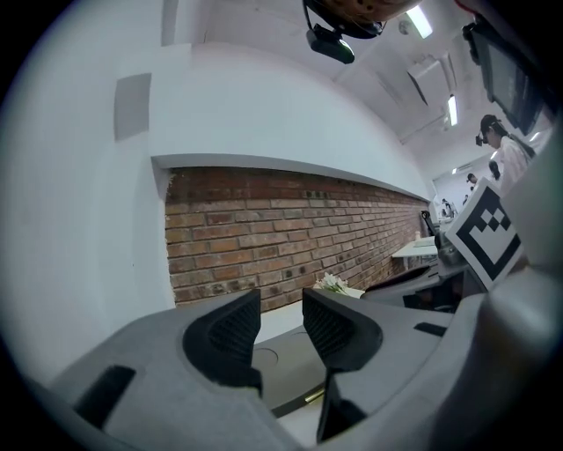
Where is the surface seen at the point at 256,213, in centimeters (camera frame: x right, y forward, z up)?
(-12.1, 62.1, 5.2)

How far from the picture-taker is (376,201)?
1140mm

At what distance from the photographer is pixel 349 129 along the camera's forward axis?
0.961 metres

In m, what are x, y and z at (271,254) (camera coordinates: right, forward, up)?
(-0.049, 0.607, -0.139)

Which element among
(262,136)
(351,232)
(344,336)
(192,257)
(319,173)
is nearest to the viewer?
(344,336)

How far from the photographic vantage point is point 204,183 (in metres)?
0.545

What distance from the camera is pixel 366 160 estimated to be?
0.934 metres

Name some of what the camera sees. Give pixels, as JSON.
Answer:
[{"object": "box", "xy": [290, 371]}]

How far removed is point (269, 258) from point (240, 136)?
56.0 centimetres

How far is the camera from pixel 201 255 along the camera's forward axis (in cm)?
48.4

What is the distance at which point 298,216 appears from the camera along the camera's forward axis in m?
0.714

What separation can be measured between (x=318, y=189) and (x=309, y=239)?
33.2cm

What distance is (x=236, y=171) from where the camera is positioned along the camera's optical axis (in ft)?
2.038

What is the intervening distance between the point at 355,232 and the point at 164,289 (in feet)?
3.650

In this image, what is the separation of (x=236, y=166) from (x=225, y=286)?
20.79 inches

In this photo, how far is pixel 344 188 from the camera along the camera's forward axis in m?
0.945

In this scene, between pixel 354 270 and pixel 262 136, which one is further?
pixel 354 270

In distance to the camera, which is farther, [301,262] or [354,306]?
[301,262]
